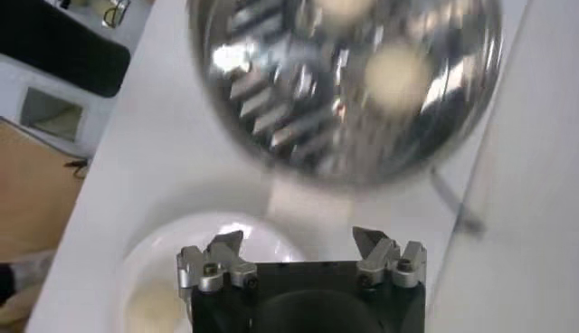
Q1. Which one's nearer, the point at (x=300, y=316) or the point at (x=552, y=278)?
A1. It's the point at (x=300, y=316).

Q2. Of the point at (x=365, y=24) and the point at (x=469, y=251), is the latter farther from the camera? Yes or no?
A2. Yes.

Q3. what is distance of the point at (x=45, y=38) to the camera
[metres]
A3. Its depth is about 0.731 metres.

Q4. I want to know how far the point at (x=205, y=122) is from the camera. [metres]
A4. I'd say 0.465 metres.

